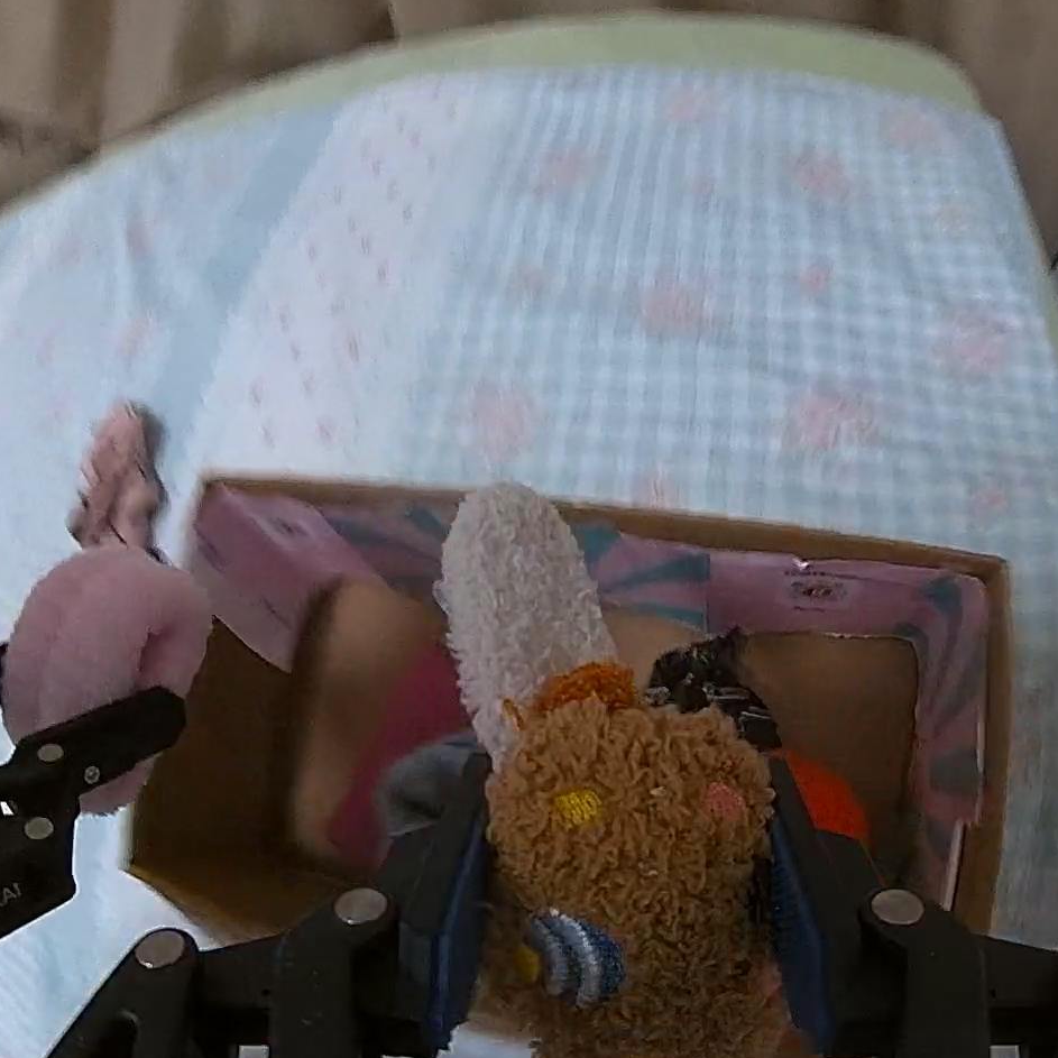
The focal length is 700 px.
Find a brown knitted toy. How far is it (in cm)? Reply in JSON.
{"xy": [629, 813], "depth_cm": 9.4}
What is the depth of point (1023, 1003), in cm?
6.1
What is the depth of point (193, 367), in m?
0.397
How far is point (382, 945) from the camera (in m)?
0.071
